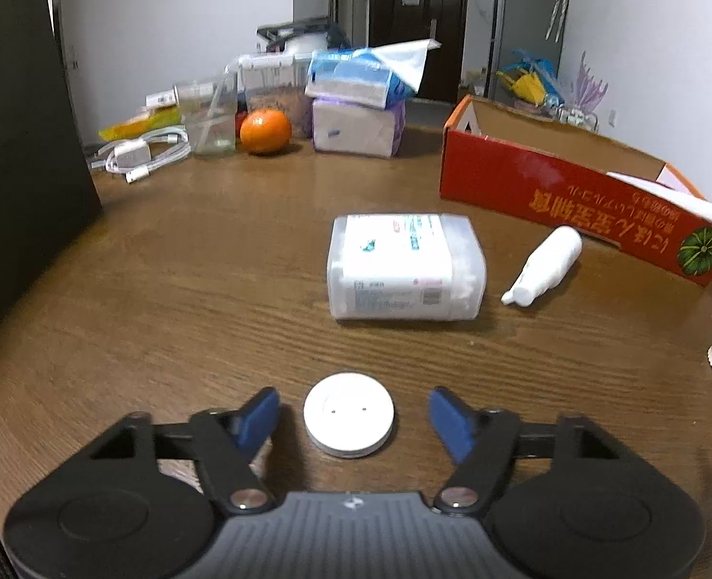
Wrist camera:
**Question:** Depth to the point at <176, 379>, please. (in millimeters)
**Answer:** 174 mm

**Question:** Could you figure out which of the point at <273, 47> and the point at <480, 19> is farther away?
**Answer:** the point at <480, 19>

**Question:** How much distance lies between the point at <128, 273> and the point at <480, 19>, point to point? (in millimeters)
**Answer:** 4760 mm

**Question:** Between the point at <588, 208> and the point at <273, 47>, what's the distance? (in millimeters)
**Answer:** 437 mm

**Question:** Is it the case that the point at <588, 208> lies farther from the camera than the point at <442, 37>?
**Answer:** no

